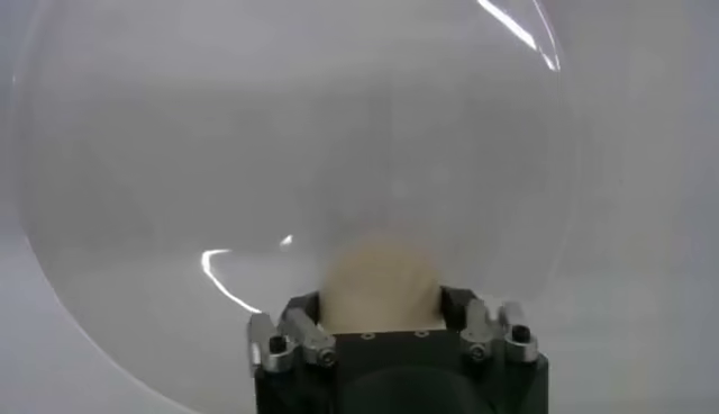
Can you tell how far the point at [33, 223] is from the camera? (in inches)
The camera is 8.2in from the point at [33, 223].
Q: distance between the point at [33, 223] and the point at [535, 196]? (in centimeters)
30.1cm or so.
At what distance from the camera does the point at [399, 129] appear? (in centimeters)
Roughly 22.7cm.
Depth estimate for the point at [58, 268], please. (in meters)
The camera is 0.210m from the point at [58, 268].
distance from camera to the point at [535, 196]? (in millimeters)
The point at [535, 196] sits about 240mm away.
